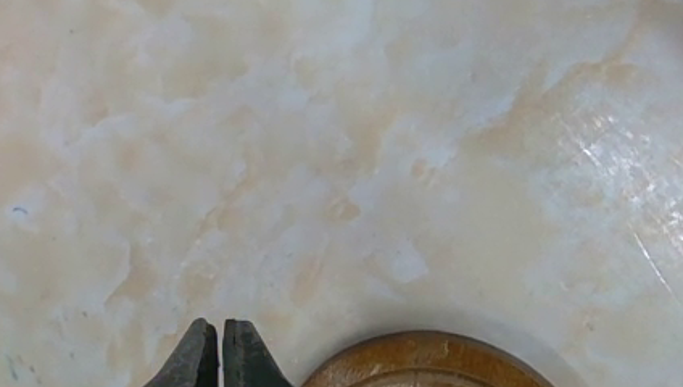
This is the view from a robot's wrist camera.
### How far away from the viewer does pixel (501, 268) sit? A rough figure will do. Write numbers in words.
Two hundred thirty-one millimetres.

### Does pixel (582, 37) lie beyond 400 millimetres of the camera? (Y/N)
N.

### What's the camera depth reading for pixel (229, 94)? A rough figure will do. Write numbers in words.
Two hundred forty-eight millimetres.

### Work out how far pixel (289, 328) is from the camera's viewpoint. A rough figure will do. Write numbers in words.
Two hundred forty-four millimetres.

### dist pixel (264, 162) to pixel (229, 94)? A rough figure will do. Write numbers in words.
Twenty-eight millimetres.

### From pixel (501, 268), how far is pixel (527, 339)? A rough figure will do. Write numbers in words.
Twenty-four millimetres.

